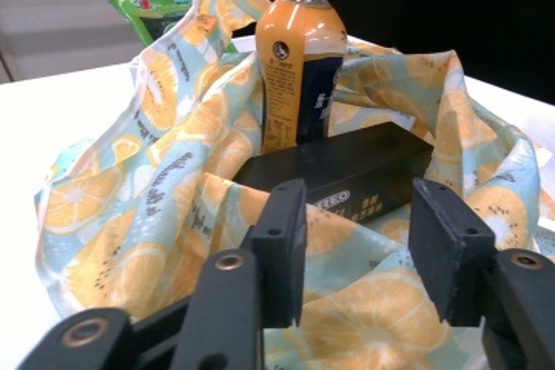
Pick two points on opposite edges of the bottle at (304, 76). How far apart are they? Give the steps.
Real span ≈ 4.8 cm
Opposite edges: (262, 76), (336, 76)
Span in pixels = 336 − 262 = 74 px
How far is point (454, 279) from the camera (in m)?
0.075
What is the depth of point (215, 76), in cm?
22.7
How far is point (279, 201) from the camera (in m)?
0.090
